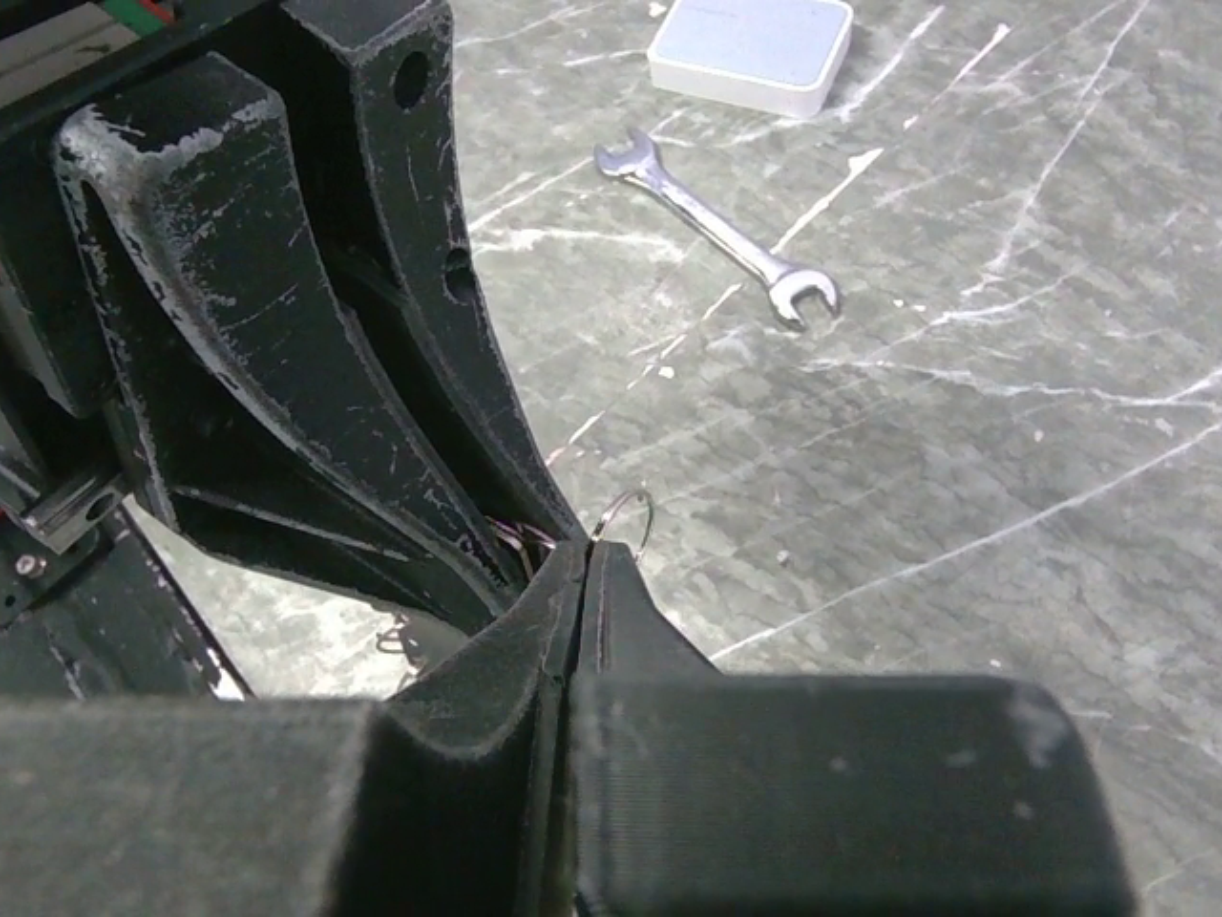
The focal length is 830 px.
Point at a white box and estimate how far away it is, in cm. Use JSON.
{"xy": [745, 52], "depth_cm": 47.1}
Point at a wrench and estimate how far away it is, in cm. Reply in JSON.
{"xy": [789, 281], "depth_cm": 42.8}
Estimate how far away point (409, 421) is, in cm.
13.0
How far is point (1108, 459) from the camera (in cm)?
37.3
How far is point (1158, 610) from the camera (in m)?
0.35
